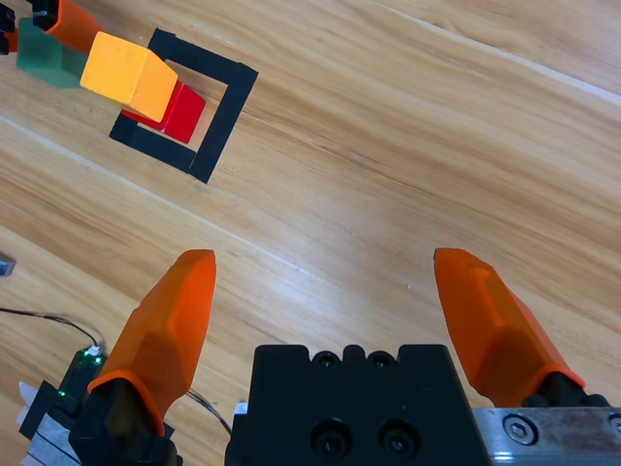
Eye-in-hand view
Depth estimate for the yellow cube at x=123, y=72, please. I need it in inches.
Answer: 9.6in
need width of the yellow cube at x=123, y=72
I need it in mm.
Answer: 38mm
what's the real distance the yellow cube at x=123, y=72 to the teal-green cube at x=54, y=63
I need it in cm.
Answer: 9.9cm
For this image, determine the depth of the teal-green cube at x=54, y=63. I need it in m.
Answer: 0.295m
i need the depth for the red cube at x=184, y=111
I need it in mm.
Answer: 297mm
